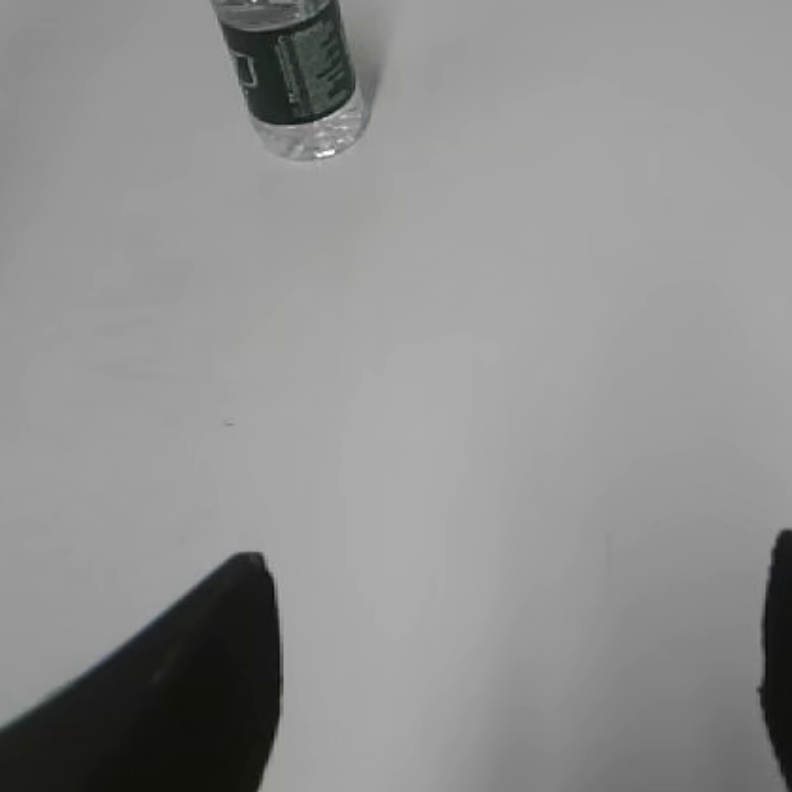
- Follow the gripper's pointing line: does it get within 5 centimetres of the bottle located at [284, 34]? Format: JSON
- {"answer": false}
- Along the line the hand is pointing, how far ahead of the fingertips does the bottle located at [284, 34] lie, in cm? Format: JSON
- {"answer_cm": 37.5}
